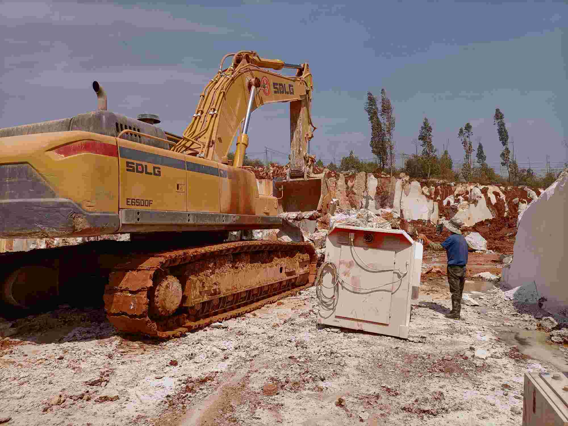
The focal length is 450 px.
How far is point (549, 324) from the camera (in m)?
6.312
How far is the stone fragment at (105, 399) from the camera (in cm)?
377.7
